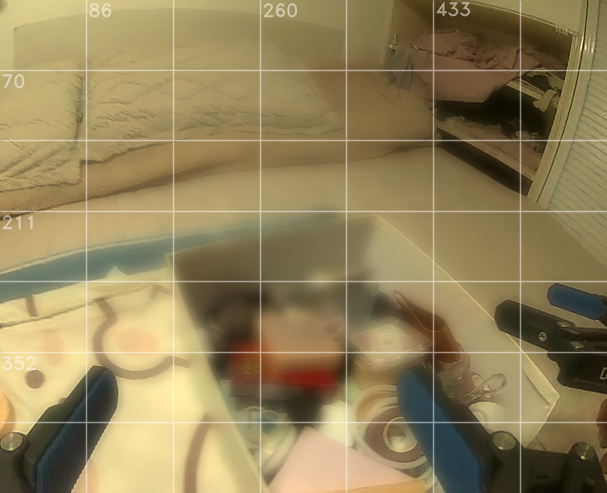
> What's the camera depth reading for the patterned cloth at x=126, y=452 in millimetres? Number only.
228
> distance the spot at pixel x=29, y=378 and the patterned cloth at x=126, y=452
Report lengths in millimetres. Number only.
141
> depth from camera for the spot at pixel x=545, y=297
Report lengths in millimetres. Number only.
557
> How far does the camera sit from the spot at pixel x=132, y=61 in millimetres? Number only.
676
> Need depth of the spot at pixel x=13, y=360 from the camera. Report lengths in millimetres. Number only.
251
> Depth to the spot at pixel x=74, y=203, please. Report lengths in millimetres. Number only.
569
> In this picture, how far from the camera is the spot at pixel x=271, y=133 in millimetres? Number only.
800
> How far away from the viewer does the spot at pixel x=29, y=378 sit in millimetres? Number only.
247
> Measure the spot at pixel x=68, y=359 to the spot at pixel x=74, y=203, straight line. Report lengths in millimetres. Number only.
419
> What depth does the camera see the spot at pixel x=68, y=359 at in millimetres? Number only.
281
